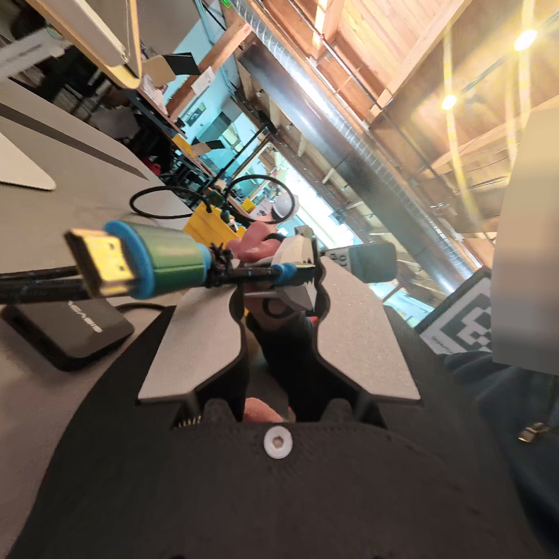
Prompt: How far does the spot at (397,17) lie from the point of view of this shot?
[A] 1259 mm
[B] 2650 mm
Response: [B] 2650 mm

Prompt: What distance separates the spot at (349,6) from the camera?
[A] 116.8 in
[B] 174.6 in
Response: [A] 116.8 in

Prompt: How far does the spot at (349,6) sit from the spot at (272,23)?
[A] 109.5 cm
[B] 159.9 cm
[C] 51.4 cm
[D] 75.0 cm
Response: [A] 109.5 cm

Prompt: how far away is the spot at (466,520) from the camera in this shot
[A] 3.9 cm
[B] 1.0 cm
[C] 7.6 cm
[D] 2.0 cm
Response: [A] 3.9 cm

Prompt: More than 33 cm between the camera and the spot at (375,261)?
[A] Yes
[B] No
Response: [B] No

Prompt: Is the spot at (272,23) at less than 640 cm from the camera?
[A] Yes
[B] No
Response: [A] Yes

